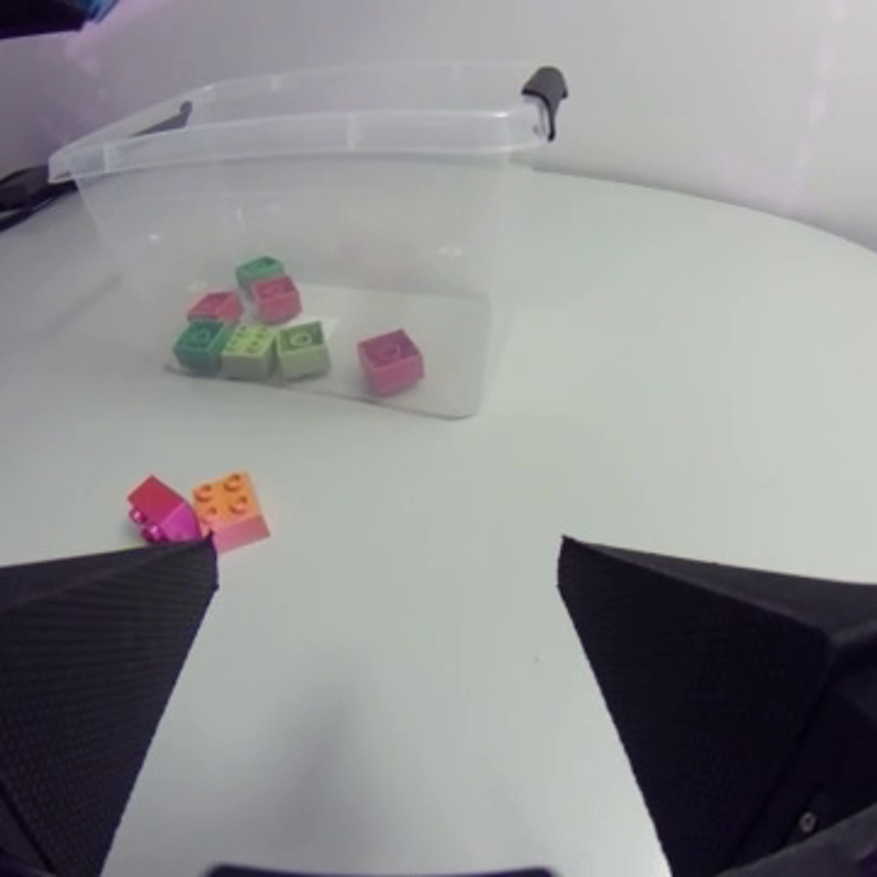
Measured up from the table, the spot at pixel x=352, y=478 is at 0.000 metres.
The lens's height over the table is 0.222 metres.
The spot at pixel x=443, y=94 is 0.156 metres above the table.
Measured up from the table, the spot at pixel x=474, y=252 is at 0.112 metres.
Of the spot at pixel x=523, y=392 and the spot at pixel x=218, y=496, the spot at pixel x=218, y=496 is higher.
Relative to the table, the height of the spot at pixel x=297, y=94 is 0.161 metres.
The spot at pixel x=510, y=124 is 0.174 metres above the table.
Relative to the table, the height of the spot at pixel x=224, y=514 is 0.020 metres.
